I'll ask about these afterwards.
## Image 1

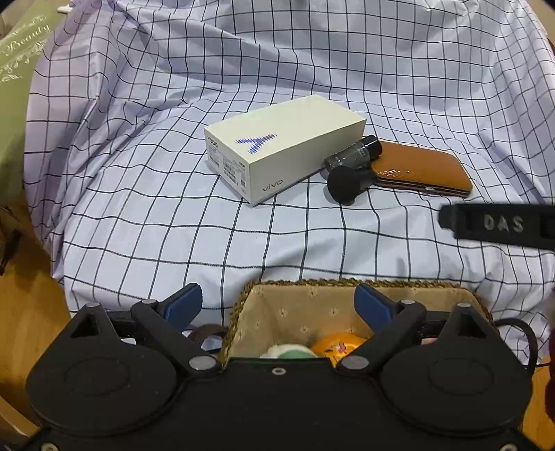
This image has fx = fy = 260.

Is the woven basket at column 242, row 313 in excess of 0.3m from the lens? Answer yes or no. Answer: No.
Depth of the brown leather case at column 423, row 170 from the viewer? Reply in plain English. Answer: I'd estimate 0.28m.
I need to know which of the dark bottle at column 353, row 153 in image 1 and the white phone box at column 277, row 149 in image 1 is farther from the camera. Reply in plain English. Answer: The dark bottle sits farther back.
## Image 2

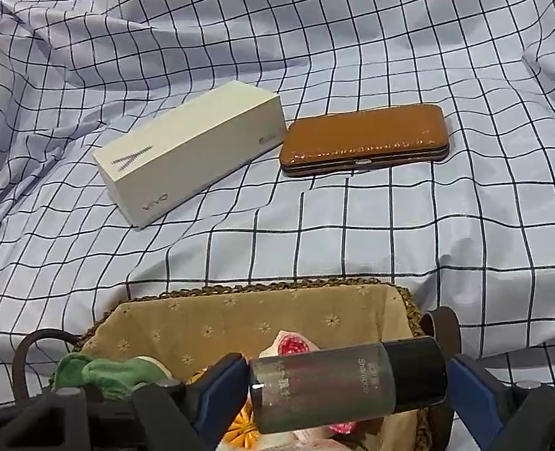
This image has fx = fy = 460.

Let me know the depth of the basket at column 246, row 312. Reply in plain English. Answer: The depth is 0.32m.
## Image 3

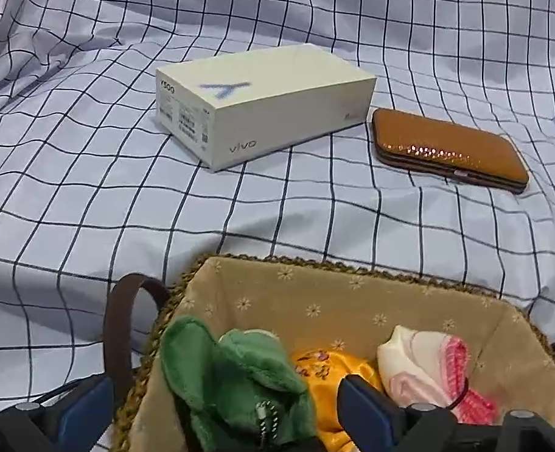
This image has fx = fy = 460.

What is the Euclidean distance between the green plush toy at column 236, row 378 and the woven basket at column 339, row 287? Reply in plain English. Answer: I'd say 0.11m.
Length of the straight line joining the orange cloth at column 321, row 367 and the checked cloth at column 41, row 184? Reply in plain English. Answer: The distance is about 0.24m.
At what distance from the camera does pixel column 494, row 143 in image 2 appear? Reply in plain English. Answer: That's 0.37m.
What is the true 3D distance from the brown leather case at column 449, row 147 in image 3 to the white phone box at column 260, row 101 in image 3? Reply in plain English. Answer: Somewhere around 0.17m.
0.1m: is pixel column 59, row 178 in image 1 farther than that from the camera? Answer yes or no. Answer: Yes.
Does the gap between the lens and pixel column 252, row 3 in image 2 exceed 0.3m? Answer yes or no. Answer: Yes.
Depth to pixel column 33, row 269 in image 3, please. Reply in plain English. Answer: 0.26m, roughly.
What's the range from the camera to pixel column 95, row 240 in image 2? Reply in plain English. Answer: About 0.41m from the camera.
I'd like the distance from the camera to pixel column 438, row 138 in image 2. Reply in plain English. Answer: Maybe 0.37m.
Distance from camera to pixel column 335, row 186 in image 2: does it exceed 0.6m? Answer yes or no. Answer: No.
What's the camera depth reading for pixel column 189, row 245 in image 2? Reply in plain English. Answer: Maybe 0.35m.
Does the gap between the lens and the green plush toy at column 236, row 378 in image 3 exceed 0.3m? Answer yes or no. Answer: No.
